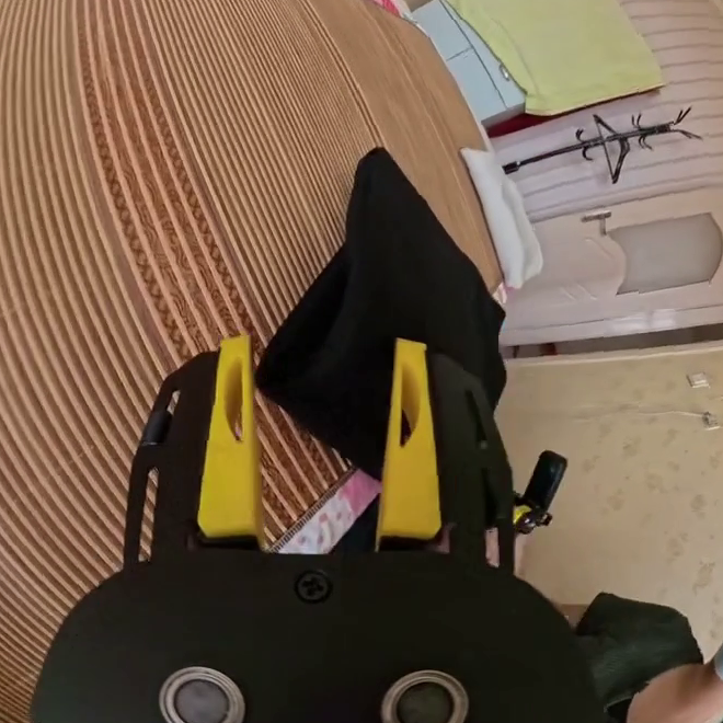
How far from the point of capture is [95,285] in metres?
0.14

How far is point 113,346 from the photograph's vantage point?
15.1 cm

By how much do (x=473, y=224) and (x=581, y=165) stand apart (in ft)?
5.97

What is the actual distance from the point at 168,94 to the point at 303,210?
0.17 metres

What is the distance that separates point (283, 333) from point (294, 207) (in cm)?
12.3

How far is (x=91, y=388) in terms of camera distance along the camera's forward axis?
140 millimetres

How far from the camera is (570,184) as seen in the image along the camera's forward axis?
162.6 centimetres

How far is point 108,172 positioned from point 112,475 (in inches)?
8.01

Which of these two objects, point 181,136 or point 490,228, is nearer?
point 181,136

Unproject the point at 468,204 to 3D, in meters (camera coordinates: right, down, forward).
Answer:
(0.241, -0.337, 0.606)

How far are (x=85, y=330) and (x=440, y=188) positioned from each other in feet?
1.86

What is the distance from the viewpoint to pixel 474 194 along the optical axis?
646 millimetres

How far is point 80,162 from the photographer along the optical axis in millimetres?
122

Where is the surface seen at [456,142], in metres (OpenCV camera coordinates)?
(0.240, -0.514, 0.612)

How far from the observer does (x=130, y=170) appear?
0.498 feet

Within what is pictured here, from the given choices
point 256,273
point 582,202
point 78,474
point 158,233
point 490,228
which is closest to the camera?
point 78,474

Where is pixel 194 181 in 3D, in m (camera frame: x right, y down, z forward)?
(-0.126, -0.138, 0.189)

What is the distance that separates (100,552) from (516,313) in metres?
2.68

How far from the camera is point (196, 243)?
193 mm

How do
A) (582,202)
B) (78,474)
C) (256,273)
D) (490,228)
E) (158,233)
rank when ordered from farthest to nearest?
(582,202)
(490,228)
(256,273)
(158,233)
(78,474)

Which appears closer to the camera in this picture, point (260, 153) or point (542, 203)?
point (260, 153)

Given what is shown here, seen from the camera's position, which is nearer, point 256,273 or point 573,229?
point 256,273

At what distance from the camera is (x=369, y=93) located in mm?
375
